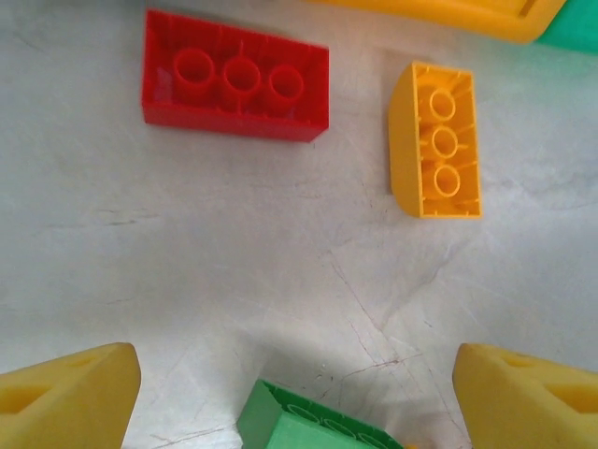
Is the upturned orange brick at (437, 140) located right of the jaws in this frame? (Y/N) Y
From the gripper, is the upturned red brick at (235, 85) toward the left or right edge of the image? left
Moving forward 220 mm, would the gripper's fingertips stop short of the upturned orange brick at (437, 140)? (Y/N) N
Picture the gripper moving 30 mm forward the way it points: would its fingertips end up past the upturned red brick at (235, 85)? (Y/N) N
